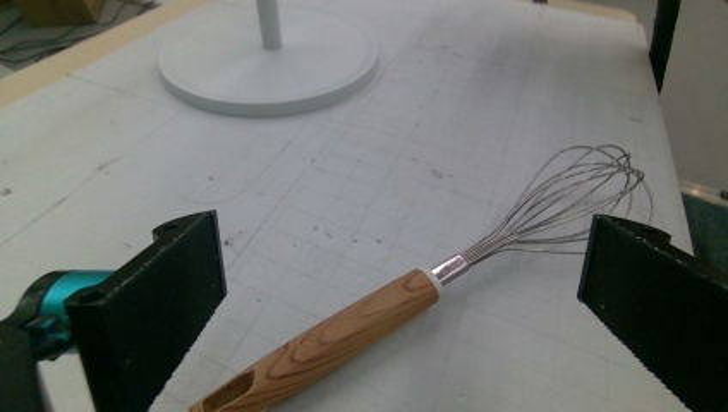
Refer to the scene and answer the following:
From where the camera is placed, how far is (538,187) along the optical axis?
265 millimetres

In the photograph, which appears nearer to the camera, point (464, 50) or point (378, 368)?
point (378, 368)

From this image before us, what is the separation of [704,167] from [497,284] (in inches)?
60.59

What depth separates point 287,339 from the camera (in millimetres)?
185

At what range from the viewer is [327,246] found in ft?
0.732

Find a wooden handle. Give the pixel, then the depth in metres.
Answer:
[344,330], 0.169 metres

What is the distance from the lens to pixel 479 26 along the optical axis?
0.450 metres

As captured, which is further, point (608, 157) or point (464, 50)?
point (464, 50)

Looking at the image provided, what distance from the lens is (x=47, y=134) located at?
11.05 inches

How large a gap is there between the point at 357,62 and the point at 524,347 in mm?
278

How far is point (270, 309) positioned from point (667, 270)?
16.9 centimetres

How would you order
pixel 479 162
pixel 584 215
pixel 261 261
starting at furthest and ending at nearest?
1. pixel 479 162
2. pixel 584 215
3. pixel 261 261

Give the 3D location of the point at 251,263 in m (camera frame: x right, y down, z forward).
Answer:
(-0.064, 0.033, 0.213)

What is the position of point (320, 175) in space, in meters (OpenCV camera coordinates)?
(-0.031, -0.021, 0.263)

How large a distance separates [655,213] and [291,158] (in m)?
0.256

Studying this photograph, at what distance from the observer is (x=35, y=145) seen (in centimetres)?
27.2

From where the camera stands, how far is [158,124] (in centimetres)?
29.4

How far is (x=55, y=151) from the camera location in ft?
0.878
